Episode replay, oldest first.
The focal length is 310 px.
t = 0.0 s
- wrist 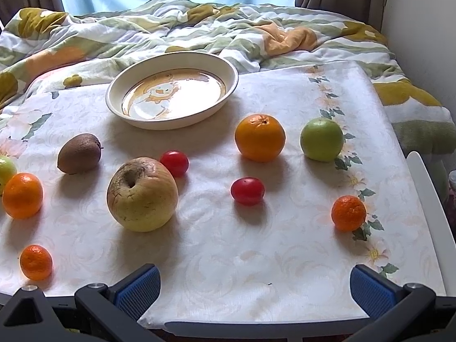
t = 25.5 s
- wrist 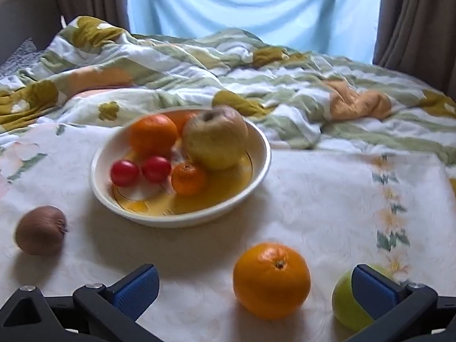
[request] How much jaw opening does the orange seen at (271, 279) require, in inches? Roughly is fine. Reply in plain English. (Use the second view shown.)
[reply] For the orange seen at (271, 279), the width is 2 inches.
